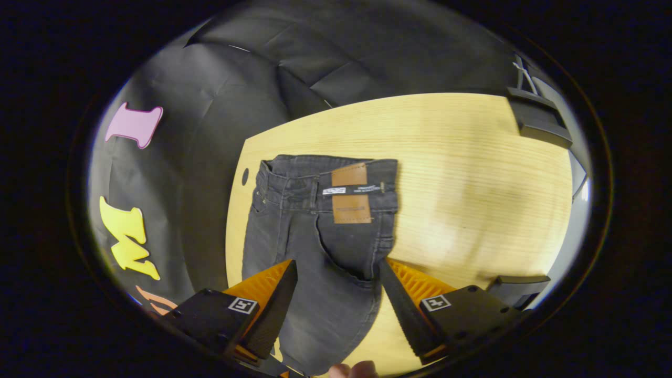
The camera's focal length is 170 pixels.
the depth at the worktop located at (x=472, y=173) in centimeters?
10.3 cm.
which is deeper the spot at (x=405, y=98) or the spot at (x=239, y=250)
The spot at (x=239, y=250).
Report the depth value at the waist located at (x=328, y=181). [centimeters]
19.6 cm.
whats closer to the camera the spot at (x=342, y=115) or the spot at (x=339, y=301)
The spot at (x=339, y=301).
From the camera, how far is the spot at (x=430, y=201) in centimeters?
12.5 cm.
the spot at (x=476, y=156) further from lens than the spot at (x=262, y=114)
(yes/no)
No.
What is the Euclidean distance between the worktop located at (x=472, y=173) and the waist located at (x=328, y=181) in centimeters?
15.2 cm.
